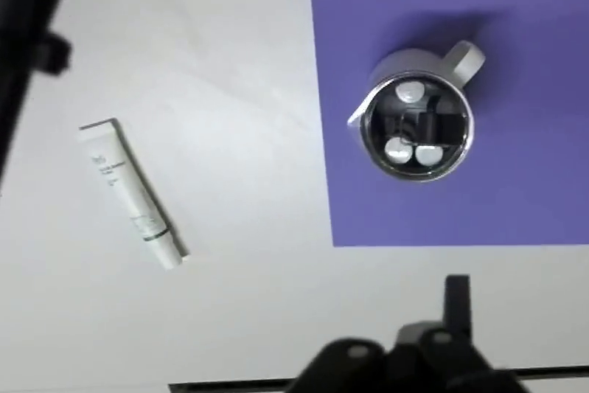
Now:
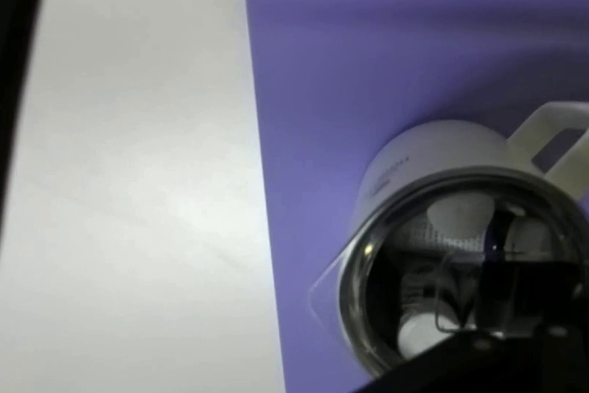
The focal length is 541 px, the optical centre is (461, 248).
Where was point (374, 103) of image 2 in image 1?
[374, 38]
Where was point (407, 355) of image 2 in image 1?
[389, 157]
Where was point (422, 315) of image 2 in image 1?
[393, 138]
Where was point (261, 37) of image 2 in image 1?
[317, 3]
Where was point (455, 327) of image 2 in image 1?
[409, 144]
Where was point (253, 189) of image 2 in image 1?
[311, 84]
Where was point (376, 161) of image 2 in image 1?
[375, 69]
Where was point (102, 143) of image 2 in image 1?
[236, 57]
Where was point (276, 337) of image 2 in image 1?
[323, 167]
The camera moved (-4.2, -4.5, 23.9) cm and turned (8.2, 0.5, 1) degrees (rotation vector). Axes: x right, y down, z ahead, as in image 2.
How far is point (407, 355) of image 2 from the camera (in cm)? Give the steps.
In image 1: (389, 157)
Lens distortion: small
With the camera's turn undone = (389, 157) rotated by (-8.2, -0.5, -1) degrees = (384, 236)
Shift in y = 236 − 355 = -119 px
Pixels from centre = 236 − 248 = -12 px
Depth = (focal length × move down − pixels from centre × move ahead) / shift = (541 × (-4.5) − (-12) × 23.9) / (-119) = (-2434.5 − (-286.8)) / (-119) = -2147.7 / (-119) = 18.0 cm
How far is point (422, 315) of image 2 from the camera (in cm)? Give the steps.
In image 1: (393, 138)
Lens distortion: small
With the camera's turn undone = (393, 138) rotated by (-8.2, -0.5, -1) degrees = (388, 218)
Shift in y = 218 − 315 = -97 px
Pixels from centre = 218 − 248 = -30 px
Depth = (focal length × move down − pixels from centre × move ahead) / shift = (541 × (-4.5) − (-30) × 23.9) / (-97) = (-2434.5 − (-717)) / (-97) = -1717.5 / (-97) = 17.7 cm
